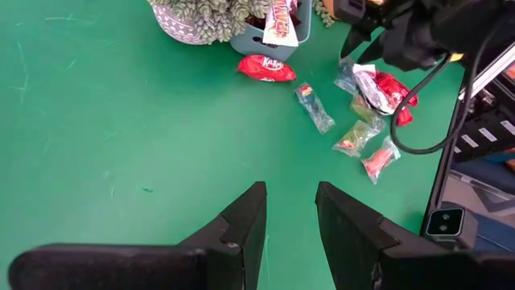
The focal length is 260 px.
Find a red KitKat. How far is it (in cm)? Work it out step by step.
Location: (265, 68)
Edges: (263, 81), (271, 59)
Apparent span = sqrt((271 - 263)^2 + (81 - 59)^2) = 23 px
Actual span: about 3.0 cm
Distance from the camera = focal length * actual span / apparent span = 260 * 3.0 / 23 = 33.9 cm
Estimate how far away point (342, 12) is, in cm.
31.0
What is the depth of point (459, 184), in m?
1.083
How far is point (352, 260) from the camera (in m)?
0.071
